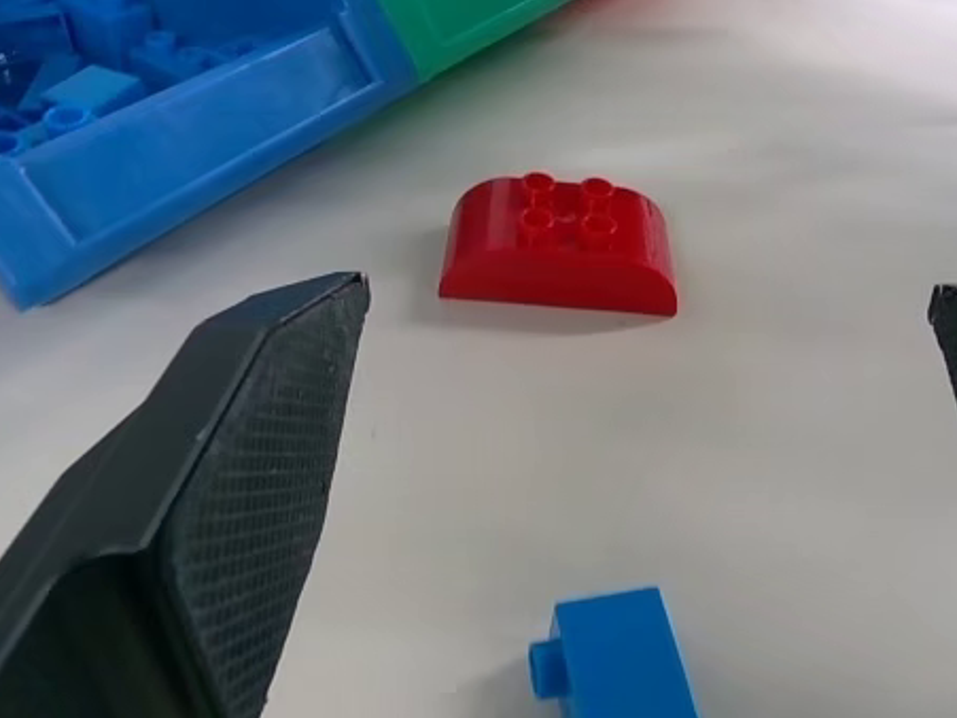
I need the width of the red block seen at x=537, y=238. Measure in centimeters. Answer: 3.4 cm
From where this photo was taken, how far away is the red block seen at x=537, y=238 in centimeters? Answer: 21.1 cm
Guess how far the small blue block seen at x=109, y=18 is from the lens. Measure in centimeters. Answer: 26.3 cm
